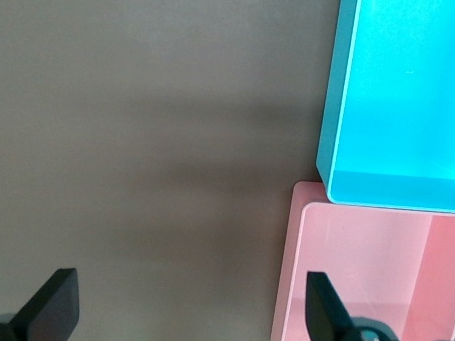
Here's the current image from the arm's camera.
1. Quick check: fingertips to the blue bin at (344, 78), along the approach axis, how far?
11.6 in
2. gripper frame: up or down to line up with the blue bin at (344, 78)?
up
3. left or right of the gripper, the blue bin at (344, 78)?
right
